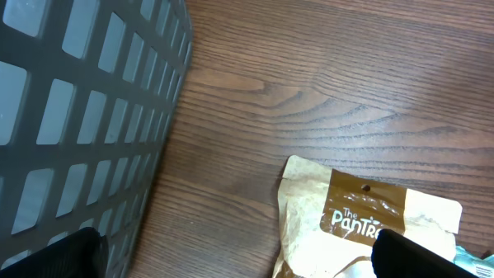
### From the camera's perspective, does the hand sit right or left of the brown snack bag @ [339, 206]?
left

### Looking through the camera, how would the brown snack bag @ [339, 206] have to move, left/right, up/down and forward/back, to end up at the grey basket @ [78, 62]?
6.4 in left, then 3.5 in up, then 5.1 in back

